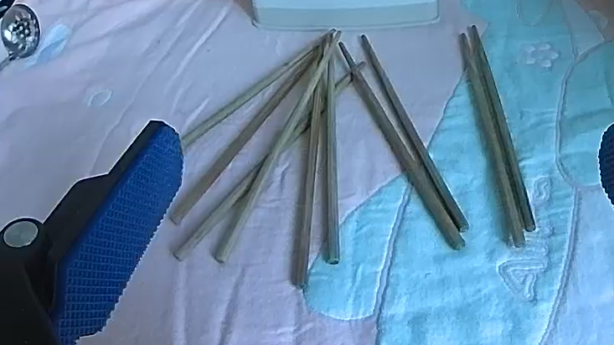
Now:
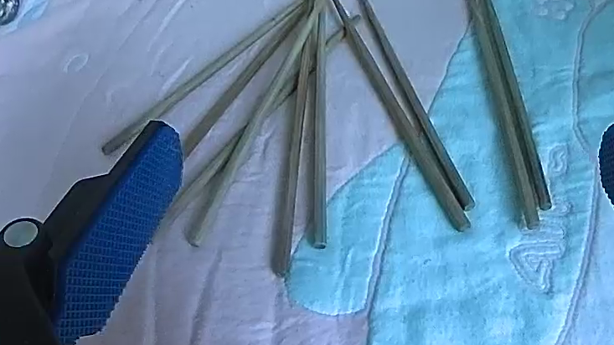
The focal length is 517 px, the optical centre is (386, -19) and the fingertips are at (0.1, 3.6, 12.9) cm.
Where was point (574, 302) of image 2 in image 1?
[555, 309]
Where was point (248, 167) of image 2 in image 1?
[267, 195]
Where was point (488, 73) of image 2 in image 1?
[481, 115]
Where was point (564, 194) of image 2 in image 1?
[547, 218]
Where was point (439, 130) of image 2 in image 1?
[437, 163]
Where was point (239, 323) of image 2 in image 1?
[262, 329]
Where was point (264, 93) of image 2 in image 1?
[280, 130]
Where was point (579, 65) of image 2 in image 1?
[562, 108]
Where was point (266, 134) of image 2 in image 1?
[283, 166]
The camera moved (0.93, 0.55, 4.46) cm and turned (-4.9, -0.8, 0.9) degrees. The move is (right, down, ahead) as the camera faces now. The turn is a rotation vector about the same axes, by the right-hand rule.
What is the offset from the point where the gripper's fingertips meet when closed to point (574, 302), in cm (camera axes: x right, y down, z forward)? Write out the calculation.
Match in image 1: (555, 309)
Lens distortion: too large to triangulate
Depth ≈ 19.6 cm
Right of the camera ≈ 8.8 cm
Down from the camera ≈ 15.1 cm
Offset = (right, down, depth) - fingertips = (8.8, 15.1, 19.6) - (0.1, 3.6, 12.9) = (8.7, 11.5, 6.7) cm
Between the fingers? no
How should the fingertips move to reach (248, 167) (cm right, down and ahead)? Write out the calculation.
Match in image 1: (267, 195)
Lens distortion: large, but it has little effect on this depth
Corrected for the turn = (267, 195) rotated by (4.9, 0.8, -0.9) degrees = (281, 146)
Disparity in x = 281 - 248 = 33 px
Pixels from centre = 281 - 386 = -105 px
Depth = (focal length × move right - pixels from centre × move ahead) / disparity = (517 × 0.93 - (-105) × 4.46) / 33 = (480.81 - (-468.3)) / 33 = 949.11 / 33 = 28.8 cm
Right of the camera ≈ -8.3 cm
Down from the camera ≈ 11.2 cm
Offset = (right, down, depth) - fingertips = (-8.3, 11.2, 28.8) - (0.1, 3.6, 12.9) = (-8.4, 7.6, 15.9) cm
Between the fingers? no
